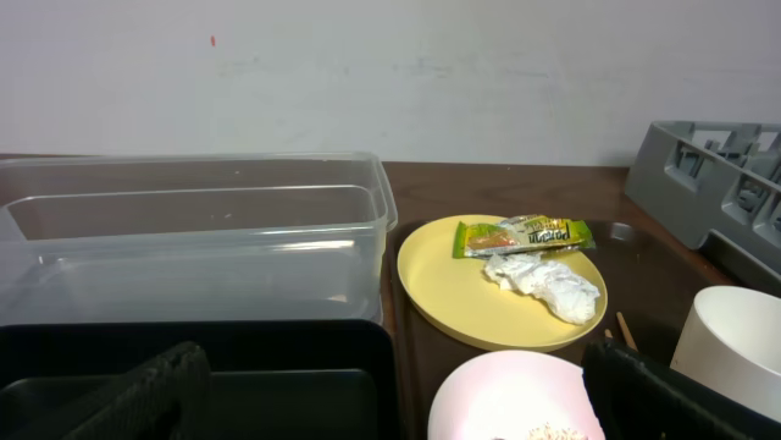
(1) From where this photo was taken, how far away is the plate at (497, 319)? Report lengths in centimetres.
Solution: 33.1 cm
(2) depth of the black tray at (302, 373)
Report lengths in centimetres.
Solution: 28.0 cm
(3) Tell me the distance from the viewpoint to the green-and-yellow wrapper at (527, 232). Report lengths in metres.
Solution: 0.408 m
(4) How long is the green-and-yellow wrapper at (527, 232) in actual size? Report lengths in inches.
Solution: 5.2 in
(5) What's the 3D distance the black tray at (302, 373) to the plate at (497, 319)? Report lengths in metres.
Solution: 0.162 m
